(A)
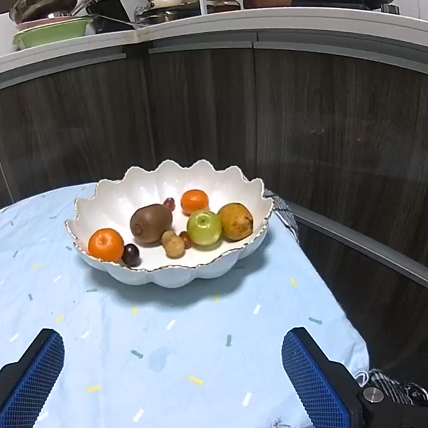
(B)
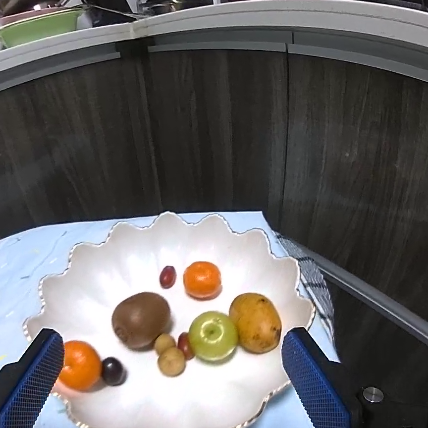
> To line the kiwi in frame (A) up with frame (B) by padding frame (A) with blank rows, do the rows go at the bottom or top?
top
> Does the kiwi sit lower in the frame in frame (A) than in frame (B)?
no
